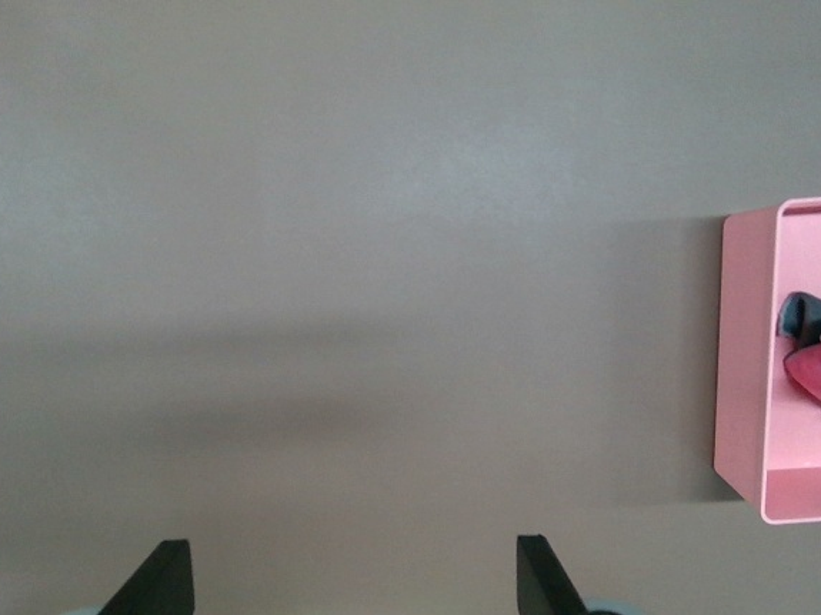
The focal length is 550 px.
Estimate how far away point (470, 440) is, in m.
0.646
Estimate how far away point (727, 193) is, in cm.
59.3
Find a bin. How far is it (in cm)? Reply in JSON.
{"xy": [741, 358], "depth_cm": 58.5}
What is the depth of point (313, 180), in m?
0.592
